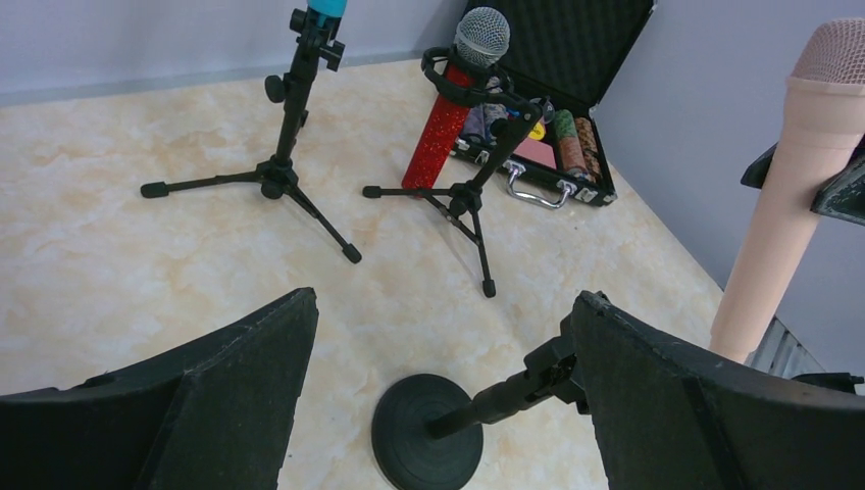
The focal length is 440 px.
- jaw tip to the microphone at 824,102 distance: 24.0cm
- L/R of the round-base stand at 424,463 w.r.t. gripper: left
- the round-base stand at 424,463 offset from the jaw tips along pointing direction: 2.1cm
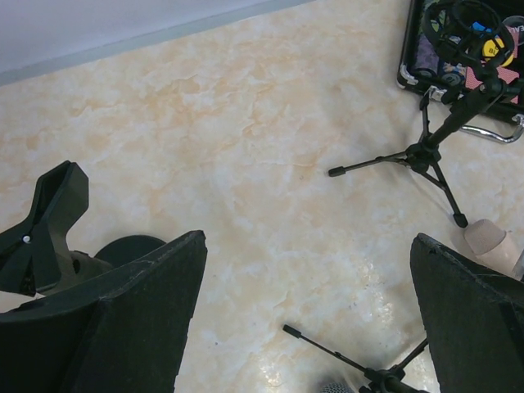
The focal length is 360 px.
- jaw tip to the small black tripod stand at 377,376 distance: 29.9cm
